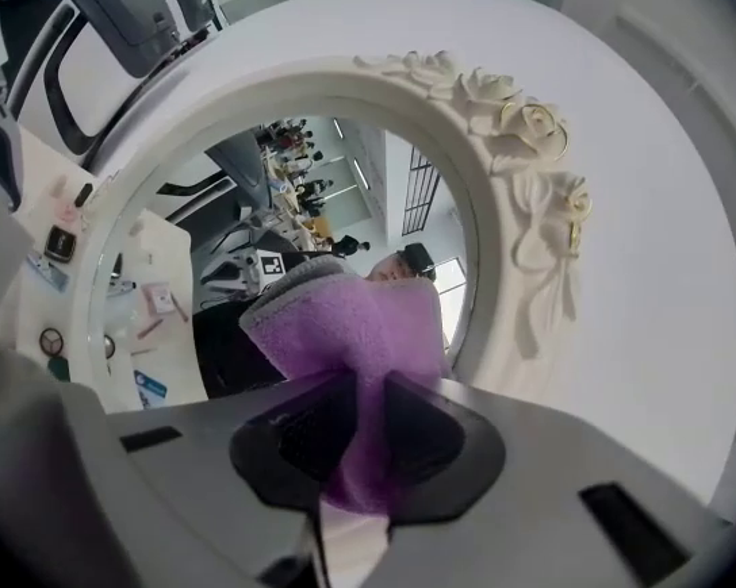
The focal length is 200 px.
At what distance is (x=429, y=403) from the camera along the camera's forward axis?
75mm

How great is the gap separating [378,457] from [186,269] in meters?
0.926

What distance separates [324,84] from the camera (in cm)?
15.9

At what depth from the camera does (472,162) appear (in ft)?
0.385

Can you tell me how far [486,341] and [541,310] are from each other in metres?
0.034

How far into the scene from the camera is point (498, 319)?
9.2cm

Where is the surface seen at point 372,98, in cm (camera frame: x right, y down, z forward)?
(0.4, -20.0, 15.5)

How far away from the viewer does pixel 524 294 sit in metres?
0.090

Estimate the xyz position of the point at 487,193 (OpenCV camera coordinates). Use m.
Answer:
(0.078, -0.063, 0.111)

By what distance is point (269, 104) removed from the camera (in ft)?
0.624

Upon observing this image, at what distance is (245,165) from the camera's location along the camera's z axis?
747 mm

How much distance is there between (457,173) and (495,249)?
8.1cm

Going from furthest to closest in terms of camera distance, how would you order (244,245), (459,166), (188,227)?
(244,245) → (188,227) → (459,166)

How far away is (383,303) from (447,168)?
0.134 m

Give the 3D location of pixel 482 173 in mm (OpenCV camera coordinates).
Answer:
(76, -79, 111)

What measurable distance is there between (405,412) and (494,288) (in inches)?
3.09

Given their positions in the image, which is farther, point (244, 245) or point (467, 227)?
point (244, 245)

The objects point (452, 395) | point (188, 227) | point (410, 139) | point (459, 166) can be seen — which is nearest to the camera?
point (452, 395)

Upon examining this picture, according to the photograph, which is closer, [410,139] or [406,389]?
[406,389]

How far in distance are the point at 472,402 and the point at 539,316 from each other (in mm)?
57

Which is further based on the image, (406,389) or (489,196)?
(489,196)

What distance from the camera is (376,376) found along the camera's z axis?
105 millimetres

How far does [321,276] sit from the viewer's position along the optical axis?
111 millimetres
